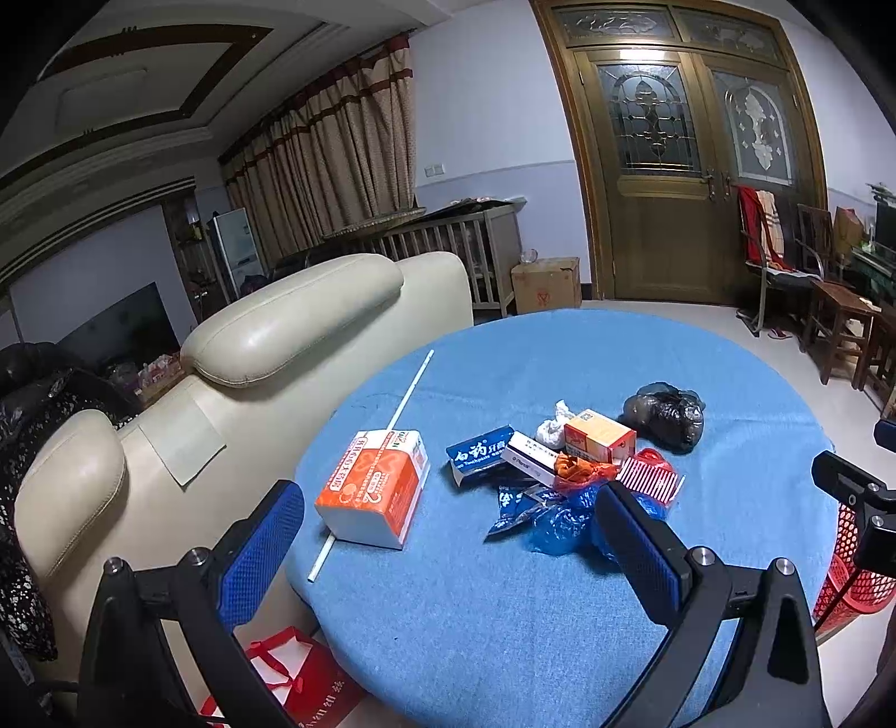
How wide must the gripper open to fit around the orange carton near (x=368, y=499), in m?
0.108
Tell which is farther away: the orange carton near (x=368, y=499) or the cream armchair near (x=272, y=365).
cream armchair
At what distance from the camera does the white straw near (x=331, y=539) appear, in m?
0.390
